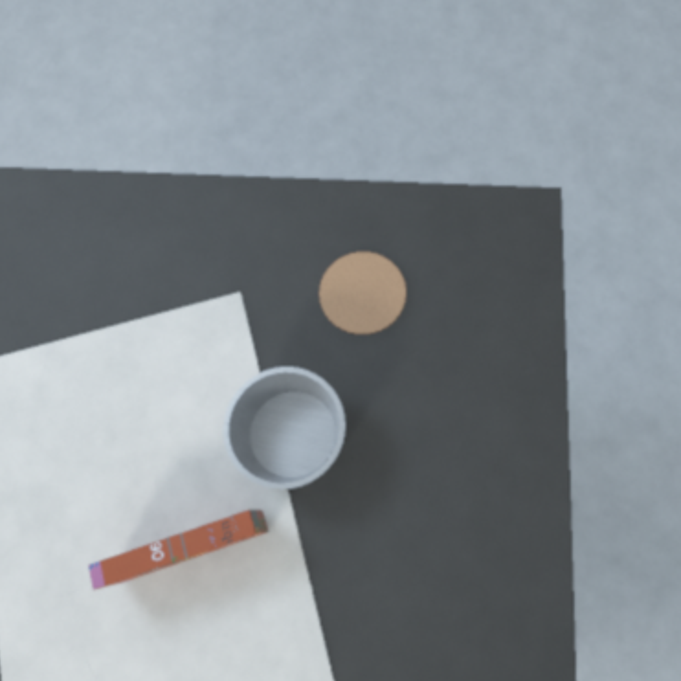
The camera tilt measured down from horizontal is 74°.
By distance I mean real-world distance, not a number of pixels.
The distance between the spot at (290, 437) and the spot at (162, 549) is 15 centimetres.
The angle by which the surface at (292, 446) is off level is 0°.
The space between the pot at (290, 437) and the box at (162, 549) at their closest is 2 centimetres.
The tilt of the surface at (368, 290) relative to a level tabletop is 0°.
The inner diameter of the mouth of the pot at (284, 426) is 10 centimetres.
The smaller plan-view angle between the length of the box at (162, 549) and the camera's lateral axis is 18°.
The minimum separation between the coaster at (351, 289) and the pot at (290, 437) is 7 centimetres.
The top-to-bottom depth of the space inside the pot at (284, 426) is 5 centimetres.
